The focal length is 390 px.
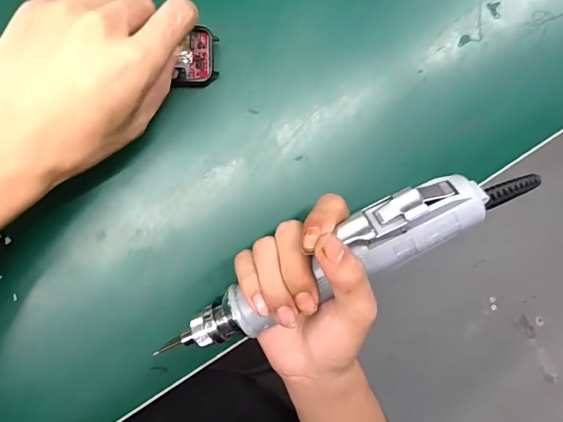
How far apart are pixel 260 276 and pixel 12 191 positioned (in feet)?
0.437

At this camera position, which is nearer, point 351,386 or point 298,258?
point 298,258

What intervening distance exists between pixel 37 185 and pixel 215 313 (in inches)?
4.82

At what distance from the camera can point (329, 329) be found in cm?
23.1

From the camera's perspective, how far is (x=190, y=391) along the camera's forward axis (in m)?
0.365

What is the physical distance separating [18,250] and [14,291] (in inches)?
1.10

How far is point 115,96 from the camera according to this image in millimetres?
193

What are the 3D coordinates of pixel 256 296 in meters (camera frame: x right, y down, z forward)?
(-0.015, 0.049, 0.224)

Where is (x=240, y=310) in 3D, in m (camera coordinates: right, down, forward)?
(-0.025, 0.060, 0.232)

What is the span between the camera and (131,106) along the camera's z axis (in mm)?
203

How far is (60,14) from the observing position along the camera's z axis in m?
0.187

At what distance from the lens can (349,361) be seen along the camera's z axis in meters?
0.241

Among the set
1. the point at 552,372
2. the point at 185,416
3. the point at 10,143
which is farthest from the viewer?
the point at 552,372

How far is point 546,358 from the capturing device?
1.145 meters

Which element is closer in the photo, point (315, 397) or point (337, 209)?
point (337, 209)

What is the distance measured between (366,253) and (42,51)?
0.197m

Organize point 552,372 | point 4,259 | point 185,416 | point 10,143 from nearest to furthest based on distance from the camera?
1. point 10,143
2. point 4,259
3. point 185,416
4. point 552,372

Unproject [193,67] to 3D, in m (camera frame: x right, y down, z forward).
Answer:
(-0.060, -0.098, 0.266)

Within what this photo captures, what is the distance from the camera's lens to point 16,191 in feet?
0.623

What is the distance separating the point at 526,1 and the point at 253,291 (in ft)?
1.028

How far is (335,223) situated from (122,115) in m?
0.128

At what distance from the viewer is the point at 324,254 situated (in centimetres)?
20.0

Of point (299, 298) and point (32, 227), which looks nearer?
point (299, 298)
